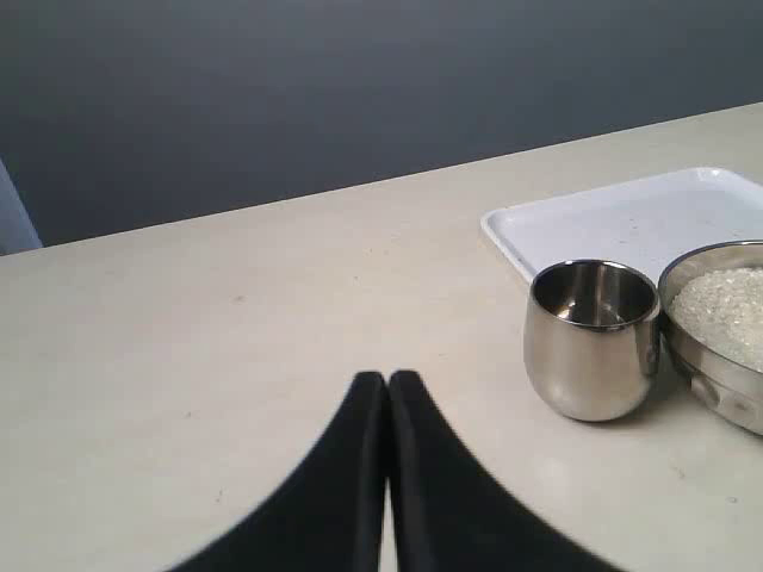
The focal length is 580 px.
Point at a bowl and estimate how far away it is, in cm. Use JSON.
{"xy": [717, 370], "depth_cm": 32.1}
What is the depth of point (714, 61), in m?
0.963
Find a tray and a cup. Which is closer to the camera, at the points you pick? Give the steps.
Tray: pixel (621, 222), depth ≈ 57.3 cm
Cup: pixel (593, 340), depth ≈ 32.4 cm
Comparison: 32.4 < 57.3
Answer: cup
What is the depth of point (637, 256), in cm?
51.6
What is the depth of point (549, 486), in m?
0.324
